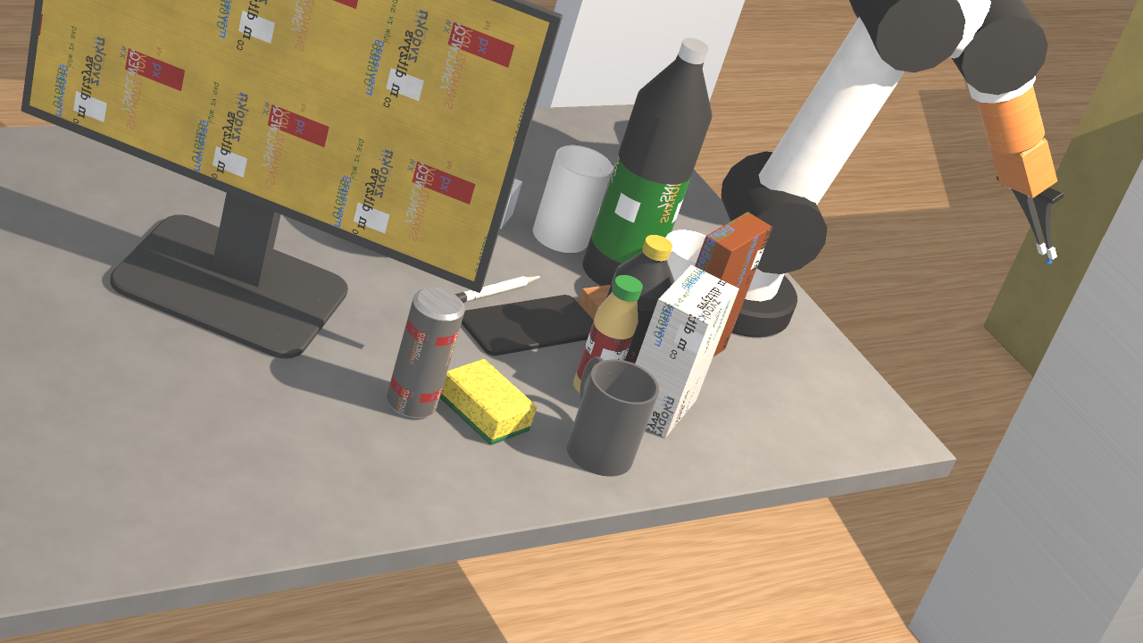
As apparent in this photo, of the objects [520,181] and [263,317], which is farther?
[520,181]

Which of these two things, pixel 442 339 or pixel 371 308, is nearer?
pixel 442 339

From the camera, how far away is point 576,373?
2.16 metres

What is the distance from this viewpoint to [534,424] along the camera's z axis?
2.09m

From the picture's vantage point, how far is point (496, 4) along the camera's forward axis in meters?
1.88

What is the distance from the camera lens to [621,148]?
226.9cm

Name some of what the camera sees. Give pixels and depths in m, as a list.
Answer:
- mug [611,415]: 2.005 m
- marker [496,288]: 2.255 m

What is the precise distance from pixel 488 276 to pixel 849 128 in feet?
1.45

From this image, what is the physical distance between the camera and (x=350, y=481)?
76.20 inches

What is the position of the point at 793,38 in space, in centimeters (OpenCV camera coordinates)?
(52.7, -67.1, 473.2)

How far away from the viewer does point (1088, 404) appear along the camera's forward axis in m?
2.73

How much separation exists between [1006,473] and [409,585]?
2.871 feet

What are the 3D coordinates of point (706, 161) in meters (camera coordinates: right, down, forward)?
(0.280, -0.332, 4.130)

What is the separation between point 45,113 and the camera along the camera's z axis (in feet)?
6.85

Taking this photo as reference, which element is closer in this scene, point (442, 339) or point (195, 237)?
point (442, 339)

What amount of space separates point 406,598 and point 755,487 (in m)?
0.89

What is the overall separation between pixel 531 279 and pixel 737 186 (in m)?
0.26

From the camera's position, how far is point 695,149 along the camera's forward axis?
88.20 inches
